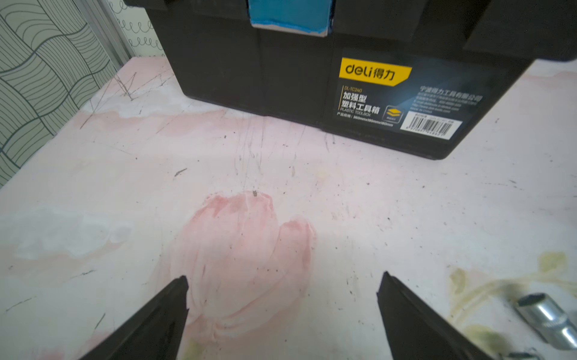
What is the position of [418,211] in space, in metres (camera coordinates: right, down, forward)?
(0.116, 0.030, 0.176)

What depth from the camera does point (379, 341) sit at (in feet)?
0.408

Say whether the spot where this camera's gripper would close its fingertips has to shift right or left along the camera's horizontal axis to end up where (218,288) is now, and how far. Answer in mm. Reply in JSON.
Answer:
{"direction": "left", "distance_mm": 47}

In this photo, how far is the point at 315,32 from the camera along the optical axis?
0.504 feet

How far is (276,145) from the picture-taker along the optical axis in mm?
228

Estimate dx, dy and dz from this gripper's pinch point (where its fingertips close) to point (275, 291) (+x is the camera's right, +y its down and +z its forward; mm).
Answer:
(-7, 26, 47)

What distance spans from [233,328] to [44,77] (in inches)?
15.82

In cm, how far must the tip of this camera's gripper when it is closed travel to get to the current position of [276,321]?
5.3

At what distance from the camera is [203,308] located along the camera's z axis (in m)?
0.137

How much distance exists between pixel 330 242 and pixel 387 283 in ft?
0.224

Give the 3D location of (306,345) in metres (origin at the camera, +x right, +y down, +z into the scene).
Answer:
(0.014, 0.098, 0.124)

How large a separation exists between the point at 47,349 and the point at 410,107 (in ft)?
1.003

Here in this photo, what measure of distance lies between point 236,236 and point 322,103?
0.149 meters

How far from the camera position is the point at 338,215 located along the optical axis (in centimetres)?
17.5

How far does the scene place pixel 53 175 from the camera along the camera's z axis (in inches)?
8.25

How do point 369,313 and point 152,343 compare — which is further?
point 369,313

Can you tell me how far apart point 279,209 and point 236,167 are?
0.215 feet

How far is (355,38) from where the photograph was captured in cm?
15.6

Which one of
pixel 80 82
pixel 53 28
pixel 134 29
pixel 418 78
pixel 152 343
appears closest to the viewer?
pixel 152 343

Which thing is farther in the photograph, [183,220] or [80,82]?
[80,82]

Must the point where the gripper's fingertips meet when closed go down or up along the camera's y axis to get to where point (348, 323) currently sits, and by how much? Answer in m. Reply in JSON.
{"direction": "down", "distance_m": 0.039}

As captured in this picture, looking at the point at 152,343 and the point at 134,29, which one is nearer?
the point at 152,343

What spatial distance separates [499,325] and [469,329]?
0.065 ft

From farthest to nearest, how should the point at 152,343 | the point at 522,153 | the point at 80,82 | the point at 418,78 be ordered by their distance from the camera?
the point at 80,82
the point at 522,153
the point at 418,78
the point at 152,343

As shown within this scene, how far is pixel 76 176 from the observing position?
20.8 cm

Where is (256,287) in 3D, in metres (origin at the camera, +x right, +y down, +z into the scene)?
(-0.020, 0.075, 0.143)

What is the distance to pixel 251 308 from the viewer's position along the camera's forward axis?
0.447 ft
